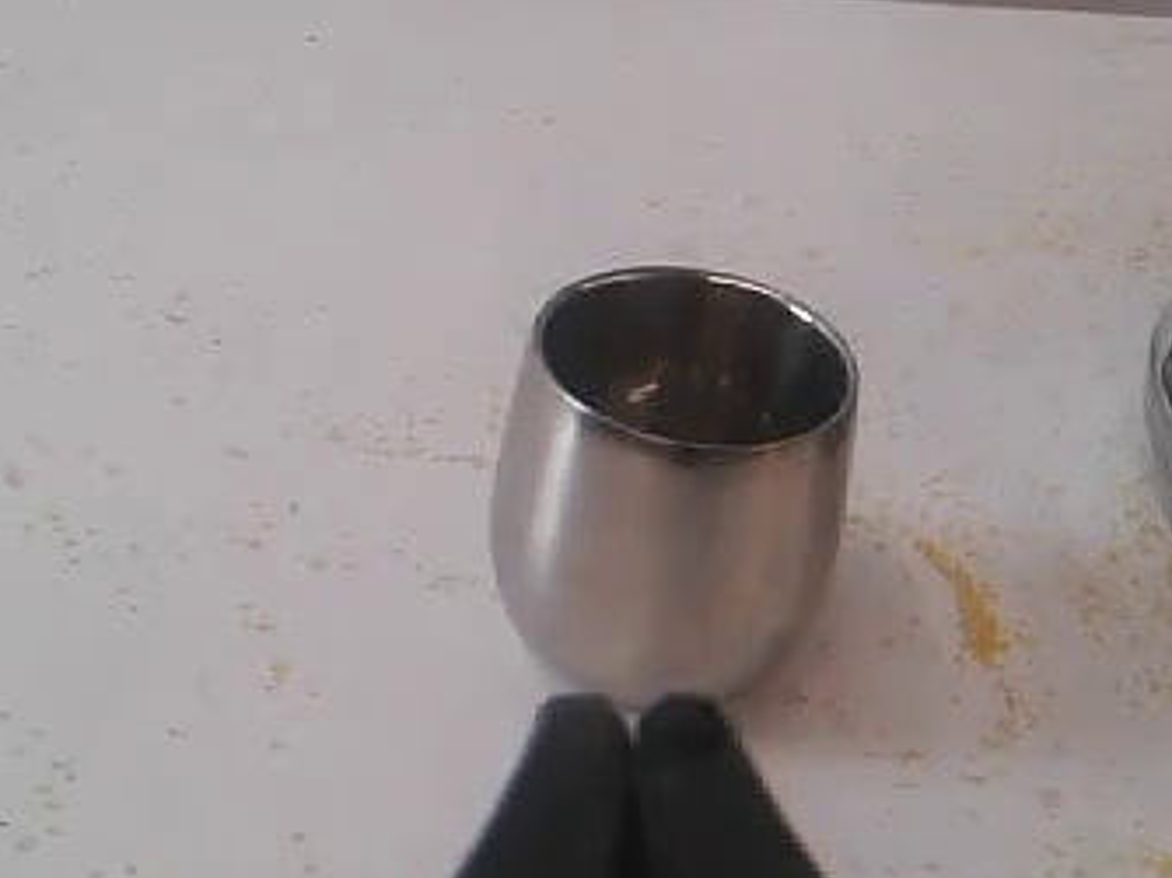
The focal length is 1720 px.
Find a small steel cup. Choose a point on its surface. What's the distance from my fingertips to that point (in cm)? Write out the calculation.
Where the fingertips would meet: pixel (630, 823), depth: about 12.0 cm
Small steel cup: pixel (624, 582), depth: about 32.7 cm
Ahead = object depth - fingertip depth = 32.7 - 12.0 = 20.7 cm
Right of the fingertips: about 0.2 cm
Down from the fingertips: about 1.0 cm
Total distance = sqrt(ahead^2 + right^2 + down^2) = sqrt(20.7^2 + 0.2^2 + 1.0^2) = 20.7 cm
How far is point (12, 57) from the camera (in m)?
0.576
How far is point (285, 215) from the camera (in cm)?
51.2
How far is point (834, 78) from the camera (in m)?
0.647
